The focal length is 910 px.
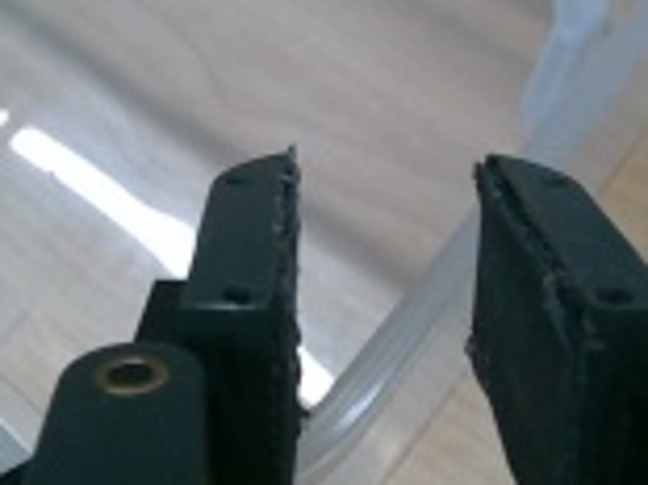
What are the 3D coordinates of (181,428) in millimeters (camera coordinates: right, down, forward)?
(-10, 14, 68)

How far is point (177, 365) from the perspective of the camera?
75mm

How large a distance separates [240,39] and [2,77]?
7.0 cm

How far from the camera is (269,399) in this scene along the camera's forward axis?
8.0 cm

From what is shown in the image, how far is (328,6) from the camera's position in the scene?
26.1cm

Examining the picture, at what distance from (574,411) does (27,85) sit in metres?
0.215

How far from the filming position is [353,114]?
0.244 m

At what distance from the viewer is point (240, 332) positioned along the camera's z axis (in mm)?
78

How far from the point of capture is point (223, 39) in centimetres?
25.9

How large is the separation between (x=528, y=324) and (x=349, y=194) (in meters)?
0.148

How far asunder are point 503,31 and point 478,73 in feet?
0.054

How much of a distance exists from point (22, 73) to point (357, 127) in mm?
99

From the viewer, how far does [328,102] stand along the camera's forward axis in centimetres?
24.6

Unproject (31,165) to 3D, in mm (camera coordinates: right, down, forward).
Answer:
(-79, -21, 244)

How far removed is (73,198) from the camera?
23.9 cm

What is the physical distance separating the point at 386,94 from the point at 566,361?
175 mm

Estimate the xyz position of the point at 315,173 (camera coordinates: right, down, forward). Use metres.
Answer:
(-0.002, -0.018, 0.237)

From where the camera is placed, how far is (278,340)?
8.0 cm
